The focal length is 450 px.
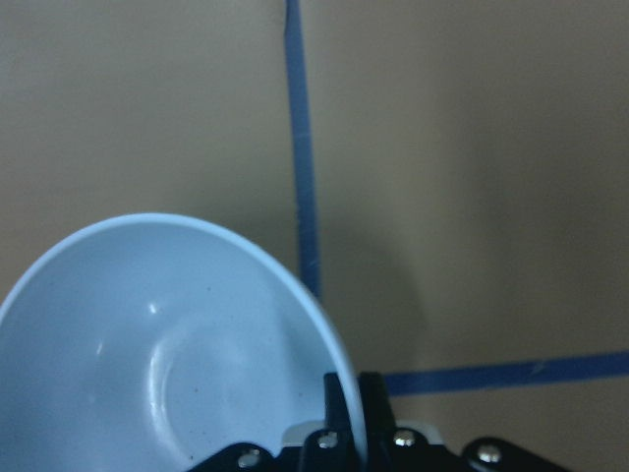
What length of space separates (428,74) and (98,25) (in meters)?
0.182

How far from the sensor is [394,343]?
0.213 meters

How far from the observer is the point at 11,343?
0.162 meters

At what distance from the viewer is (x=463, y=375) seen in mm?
209

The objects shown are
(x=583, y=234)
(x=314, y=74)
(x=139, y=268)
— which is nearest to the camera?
(x=139, y=268)

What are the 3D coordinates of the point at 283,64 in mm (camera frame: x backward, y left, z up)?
(-238, 18, 89)

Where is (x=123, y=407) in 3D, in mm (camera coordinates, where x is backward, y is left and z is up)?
(-182, 78, -69)

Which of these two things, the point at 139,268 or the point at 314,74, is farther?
the point at 314,74

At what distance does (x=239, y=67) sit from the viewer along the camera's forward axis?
9.44 inches

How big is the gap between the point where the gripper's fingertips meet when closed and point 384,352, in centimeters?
5.6

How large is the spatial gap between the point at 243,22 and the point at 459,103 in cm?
12.2

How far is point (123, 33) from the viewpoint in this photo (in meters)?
0.248

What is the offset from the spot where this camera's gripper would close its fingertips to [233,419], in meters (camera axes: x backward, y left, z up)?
(-0.019, 0.046, -0.014)

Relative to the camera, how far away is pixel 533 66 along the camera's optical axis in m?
0.227

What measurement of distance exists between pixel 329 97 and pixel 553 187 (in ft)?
0.387

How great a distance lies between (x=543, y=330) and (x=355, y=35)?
0.566 ft

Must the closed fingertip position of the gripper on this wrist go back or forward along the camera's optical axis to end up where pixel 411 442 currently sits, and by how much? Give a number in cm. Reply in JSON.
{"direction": "back", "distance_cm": 4.7}

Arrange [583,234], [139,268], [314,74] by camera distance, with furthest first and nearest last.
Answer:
[314,74] → [583,234] → [139,268]

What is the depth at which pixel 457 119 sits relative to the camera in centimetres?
22.6

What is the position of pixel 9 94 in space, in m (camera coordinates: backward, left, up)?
(-0.249, 0.171, 0.077)

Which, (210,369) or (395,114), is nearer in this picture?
(210,369)

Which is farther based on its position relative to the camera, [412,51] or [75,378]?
[412,51]

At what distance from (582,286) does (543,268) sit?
19 mm

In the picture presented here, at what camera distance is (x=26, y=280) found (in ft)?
0.518

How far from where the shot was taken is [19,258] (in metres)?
0.235

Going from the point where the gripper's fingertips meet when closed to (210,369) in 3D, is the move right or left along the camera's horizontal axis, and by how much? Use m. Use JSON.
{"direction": "left", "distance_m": 0.055}

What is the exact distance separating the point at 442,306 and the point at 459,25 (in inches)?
5.64
